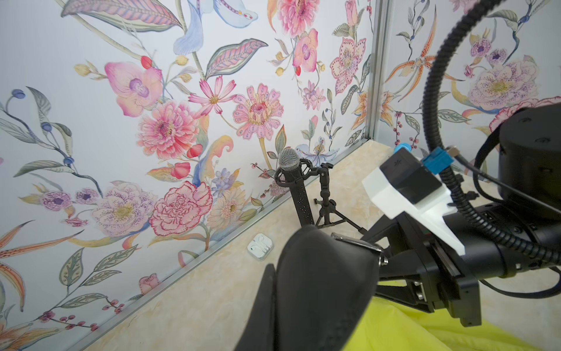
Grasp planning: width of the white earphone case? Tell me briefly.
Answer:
About 2.4 inches.
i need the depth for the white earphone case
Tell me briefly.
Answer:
20.9 inches, roughly.
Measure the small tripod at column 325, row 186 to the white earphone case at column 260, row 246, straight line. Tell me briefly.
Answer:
Just about 9.4 inches.
